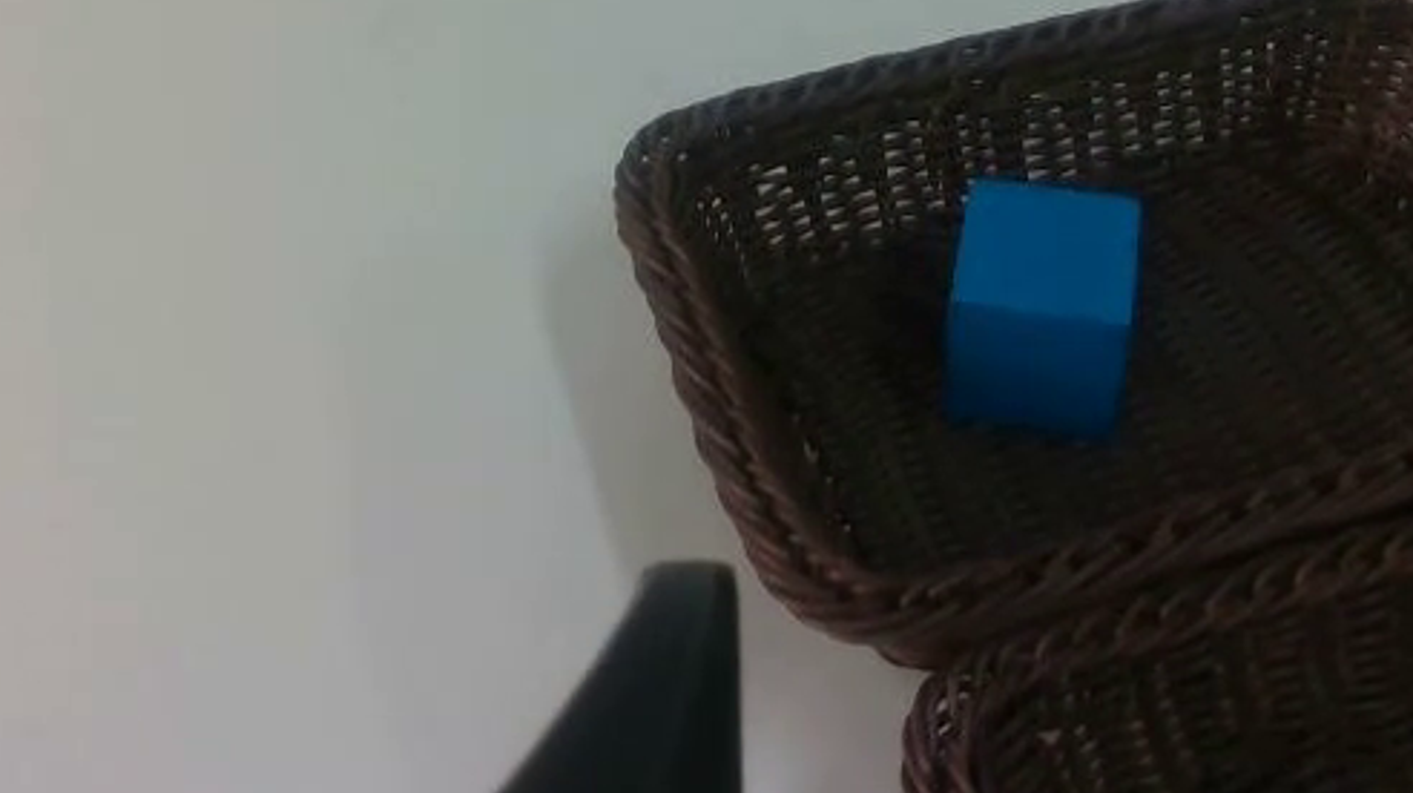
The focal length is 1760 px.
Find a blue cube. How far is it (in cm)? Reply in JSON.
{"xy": [1046, 271], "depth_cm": 48.0}
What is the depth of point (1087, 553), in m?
0.416
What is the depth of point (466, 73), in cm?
64.3
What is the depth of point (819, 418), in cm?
51.2
